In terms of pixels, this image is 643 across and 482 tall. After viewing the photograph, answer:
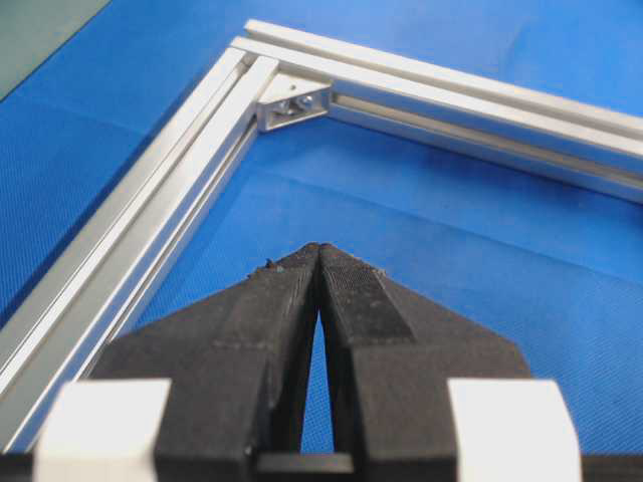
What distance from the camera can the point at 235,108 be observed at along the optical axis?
0.981 feet

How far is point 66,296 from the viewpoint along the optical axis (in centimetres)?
23.5

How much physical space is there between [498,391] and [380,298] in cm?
3.6

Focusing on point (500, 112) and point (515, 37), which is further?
point (515, 37)

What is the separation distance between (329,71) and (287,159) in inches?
1.85

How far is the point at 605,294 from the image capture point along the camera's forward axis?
0.267 metres

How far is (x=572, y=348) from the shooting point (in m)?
0.250

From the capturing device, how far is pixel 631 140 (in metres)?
0.284

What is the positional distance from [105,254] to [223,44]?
0.173 meters

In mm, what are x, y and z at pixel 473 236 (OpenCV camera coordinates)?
(73, 0, 285)

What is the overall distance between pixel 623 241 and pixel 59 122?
0.277m

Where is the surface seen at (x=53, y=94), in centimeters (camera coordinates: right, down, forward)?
(-13.5, -7.5, 33.7)

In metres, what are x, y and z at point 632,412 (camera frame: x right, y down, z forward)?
(0.119, 0.065, 0.234)

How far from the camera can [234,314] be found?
92 mm

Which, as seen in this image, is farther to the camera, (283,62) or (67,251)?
(283,62)

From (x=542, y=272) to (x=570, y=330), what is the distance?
29 mm

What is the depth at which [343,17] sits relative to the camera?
39.5 cm

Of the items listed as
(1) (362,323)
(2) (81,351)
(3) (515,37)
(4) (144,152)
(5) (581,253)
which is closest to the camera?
(1) (362,323)

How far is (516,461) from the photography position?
61 millimetres

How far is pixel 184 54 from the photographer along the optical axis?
1.191 feet

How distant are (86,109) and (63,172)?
45 millimetres

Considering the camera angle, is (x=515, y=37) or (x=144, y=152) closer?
(x=144, y=152)

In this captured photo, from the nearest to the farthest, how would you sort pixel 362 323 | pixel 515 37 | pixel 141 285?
pixel 362 323 → pixel 141 285 → pixel 515 37
